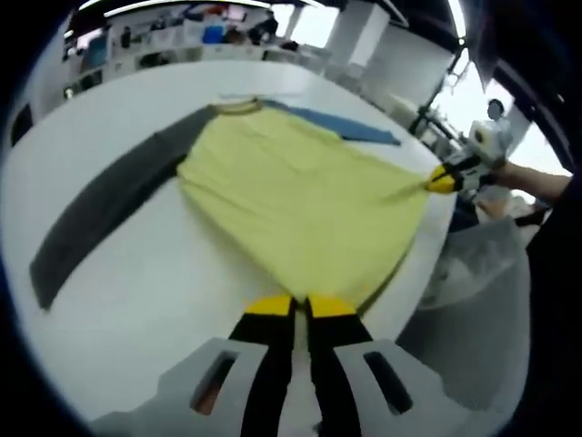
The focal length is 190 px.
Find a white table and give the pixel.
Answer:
(127, 300)

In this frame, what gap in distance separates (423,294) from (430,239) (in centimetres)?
12.1

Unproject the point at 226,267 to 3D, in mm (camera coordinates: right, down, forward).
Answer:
(-67, 51, 168)

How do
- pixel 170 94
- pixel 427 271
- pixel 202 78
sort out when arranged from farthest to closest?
pixel 202 78, pixel 170 94, pixel 427 271

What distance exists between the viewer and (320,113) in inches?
18.85

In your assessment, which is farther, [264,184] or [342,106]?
[342,106]

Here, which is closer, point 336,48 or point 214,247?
point 214,247

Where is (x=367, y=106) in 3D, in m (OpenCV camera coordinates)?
(0.319, -0.484, 0.748)

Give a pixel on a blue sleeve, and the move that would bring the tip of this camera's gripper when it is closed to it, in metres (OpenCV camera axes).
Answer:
[341, 123], offset (0.120, -0.292, 0.349)

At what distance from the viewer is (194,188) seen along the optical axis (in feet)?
0.660

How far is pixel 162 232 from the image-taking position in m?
0.165

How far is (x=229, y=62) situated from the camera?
70.3cm

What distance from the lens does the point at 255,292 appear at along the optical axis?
0.526 ft

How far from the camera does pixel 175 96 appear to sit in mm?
353

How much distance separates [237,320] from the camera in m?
0.142

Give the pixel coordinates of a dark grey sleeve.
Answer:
(100, 214)

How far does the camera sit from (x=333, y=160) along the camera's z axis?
314 millimetres

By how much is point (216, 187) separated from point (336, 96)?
697 millimetres

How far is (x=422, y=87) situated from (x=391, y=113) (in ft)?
8.791

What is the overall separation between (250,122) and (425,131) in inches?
101.62
